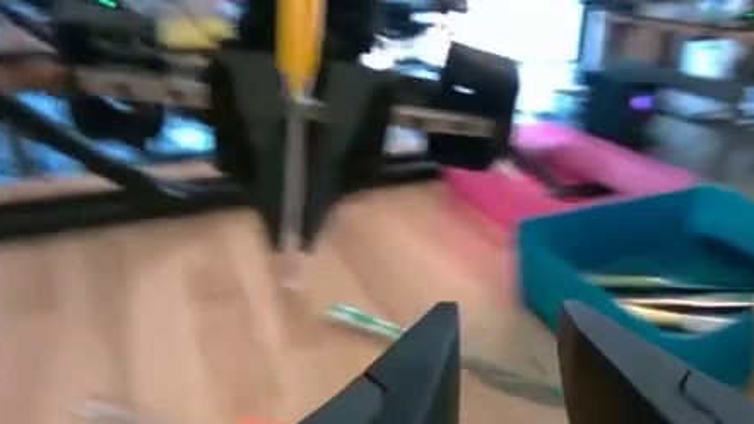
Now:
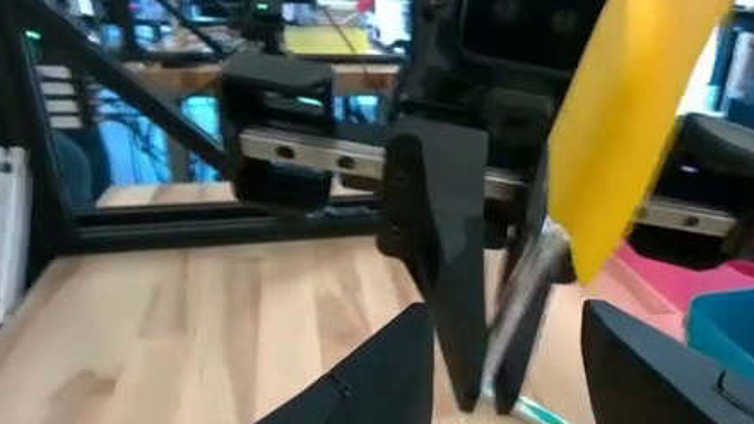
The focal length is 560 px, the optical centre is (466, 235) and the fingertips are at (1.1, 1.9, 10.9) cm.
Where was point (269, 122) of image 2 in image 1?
[104, 65]
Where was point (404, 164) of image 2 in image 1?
[218, 86]
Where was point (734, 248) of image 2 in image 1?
[500, 149]
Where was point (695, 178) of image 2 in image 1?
[467, 97]
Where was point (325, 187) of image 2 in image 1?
[158, 119]
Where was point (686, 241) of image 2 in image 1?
[470, 149]
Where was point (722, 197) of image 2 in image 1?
[479, 106]
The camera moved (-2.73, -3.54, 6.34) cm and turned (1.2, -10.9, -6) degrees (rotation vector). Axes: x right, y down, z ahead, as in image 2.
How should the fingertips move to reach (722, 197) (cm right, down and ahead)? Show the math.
Match in image 1: (479, 106)
Lens distortion: small
Corrected for the turn = (479, 106) rotated by (-1.2, 10.9, 6) degrees = (600, 123)
Parallax in x = 600 - 722 = -122 px
Pixels from centre = 600 - 466 = 134 px
Depth = (focal length * move right - pixels from centre * move ahead) / parallax = (560 * (-2.73) - 134 * 6.34) / (-122) = (-1528.8 - 849.56) / (-122) = -2378.36 / (-122) = 19.5 cm
Right of the camera = (x - centre x) * depth / focal length = (722 - 466) * 19.5 / 560 = 8.9 cm
Down from the camera = (y - centre y) * depth / focal length = (197 - 235) * 19.5 / 560 = -1.3 cm
Offset = (right, down, depth) - fingertips = (8.9, -1.3, 19.5) - (1.1, 1.9, 10.9) = (7.8, -3.2, 8.6) cm
Is that point where the fingertips would close? no
